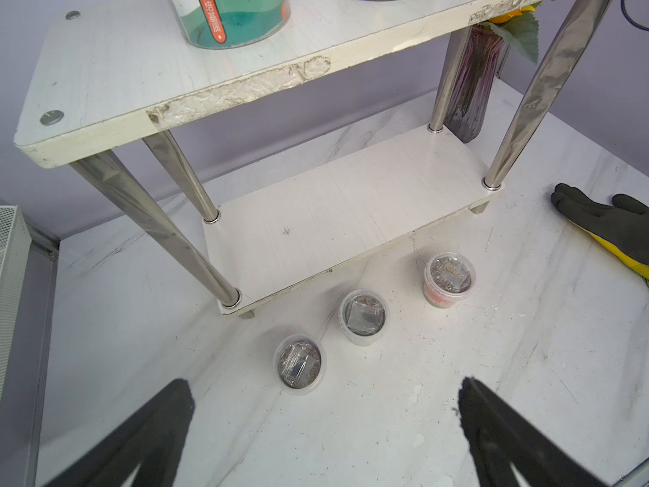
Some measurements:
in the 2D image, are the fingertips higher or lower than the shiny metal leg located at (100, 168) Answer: lower
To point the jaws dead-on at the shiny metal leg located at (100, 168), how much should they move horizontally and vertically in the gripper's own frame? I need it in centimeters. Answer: left by 15.1 and up by 4.6
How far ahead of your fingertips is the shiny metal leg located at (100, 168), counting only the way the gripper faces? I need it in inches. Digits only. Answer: 4.7
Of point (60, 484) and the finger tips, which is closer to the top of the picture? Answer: the finger tips
